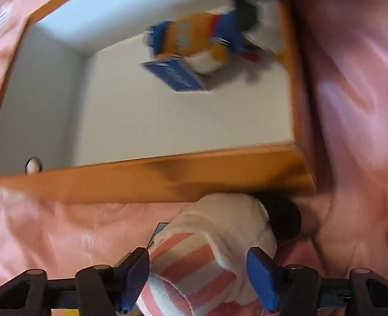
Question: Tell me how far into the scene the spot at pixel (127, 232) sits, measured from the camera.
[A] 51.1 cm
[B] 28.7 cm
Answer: [B]

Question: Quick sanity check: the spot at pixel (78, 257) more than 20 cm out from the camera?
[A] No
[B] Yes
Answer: [B]

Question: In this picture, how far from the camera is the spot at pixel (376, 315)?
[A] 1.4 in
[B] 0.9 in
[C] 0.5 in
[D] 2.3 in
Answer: [D]

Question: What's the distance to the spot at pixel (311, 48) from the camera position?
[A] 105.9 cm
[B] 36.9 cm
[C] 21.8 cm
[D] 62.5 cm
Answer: [C]

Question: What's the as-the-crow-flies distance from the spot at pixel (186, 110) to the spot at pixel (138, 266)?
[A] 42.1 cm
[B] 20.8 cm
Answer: [B]

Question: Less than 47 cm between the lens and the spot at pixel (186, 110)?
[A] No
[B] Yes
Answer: [B]

